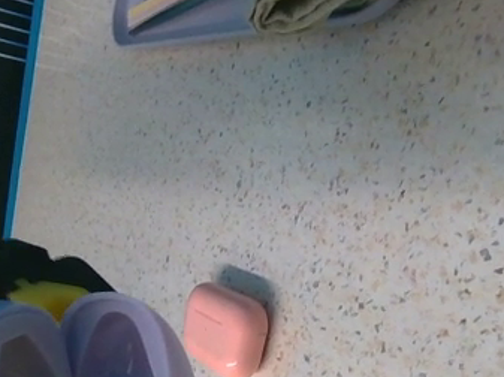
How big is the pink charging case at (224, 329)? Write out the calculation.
Real span ≈ 4.3 cm
Edges: (209, 367), (239, 294)
Span in pixels = √((239 - 209)² + (367 - 294)²) = 79 px
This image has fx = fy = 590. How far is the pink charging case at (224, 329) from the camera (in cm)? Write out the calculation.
Distance = focal length × real span / span in pixels = 590 × 4.3 / 79 = 32.1 cm
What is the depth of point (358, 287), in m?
0.254
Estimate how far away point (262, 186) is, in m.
0.317
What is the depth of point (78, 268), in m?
0.170
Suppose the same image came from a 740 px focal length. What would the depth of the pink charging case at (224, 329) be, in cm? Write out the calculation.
Distance = focal length × real span / span in pixels = 740 × 4.3 / 79 = 40.3 cm
